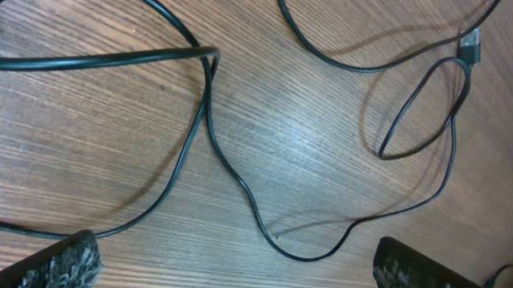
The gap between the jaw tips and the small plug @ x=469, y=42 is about 27.4 centimetres.
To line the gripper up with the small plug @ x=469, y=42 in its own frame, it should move 19.5 centimetres to the right and 4.4 centimetres up.
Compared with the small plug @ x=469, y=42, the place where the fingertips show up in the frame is lower.
